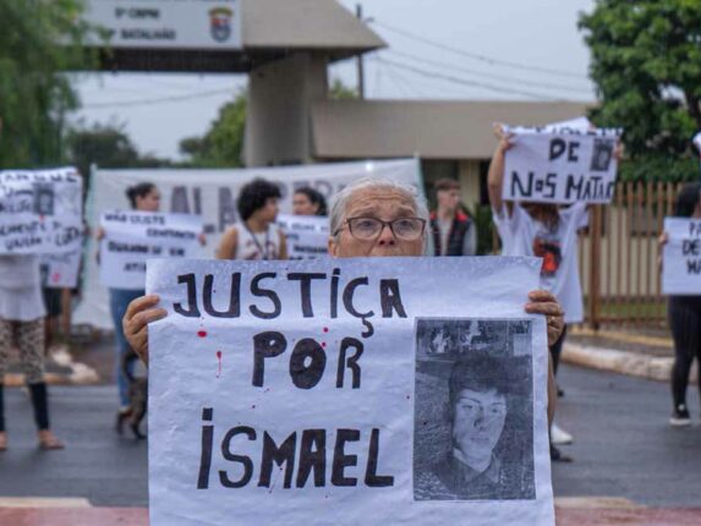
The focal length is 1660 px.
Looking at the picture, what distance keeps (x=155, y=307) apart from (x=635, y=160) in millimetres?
25206

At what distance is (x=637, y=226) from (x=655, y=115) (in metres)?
7.34

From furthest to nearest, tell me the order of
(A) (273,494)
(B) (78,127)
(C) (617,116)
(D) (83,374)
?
(B) (78,127)
(C) (617,116)
(D) (83,374)
(A) (273,494)

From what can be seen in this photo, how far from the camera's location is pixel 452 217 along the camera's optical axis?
460 inches

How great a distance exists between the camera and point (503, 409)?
3.58 m

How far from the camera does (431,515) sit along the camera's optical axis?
11.7 ft

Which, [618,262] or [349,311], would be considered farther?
[618,262]

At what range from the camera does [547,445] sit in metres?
3.57

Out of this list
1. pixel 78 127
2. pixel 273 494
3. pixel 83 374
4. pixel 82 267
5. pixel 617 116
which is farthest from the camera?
pixel 78 127

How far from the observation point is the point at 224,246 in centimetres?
1026

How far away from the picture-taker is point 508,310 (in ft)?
11.9

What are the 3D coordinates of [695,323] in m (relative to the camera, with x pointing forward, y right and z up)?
(11.71, 2.42, -0.43)

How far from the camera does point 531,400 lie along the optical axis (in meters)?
3.59

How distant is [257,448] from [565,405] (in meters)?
9.61

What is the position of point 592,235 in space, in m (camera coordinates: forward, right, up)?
(21.02, 3.06, 0.35)

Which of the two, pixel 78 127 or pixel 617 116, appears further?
pixel 78 127

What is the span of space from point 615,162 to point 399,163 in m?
9.89

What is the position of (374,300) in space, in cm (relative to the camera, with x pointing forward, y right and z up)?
(365, 5, -8)

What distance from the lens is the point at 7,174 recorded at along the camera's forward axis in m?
11.2

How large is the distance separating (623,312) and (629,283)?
0.64 m

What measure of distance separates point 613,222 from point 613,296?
2.70 metres

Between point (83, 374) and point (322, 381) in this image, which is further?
point (83, 374)

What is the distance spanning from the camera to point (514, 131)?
375 inches
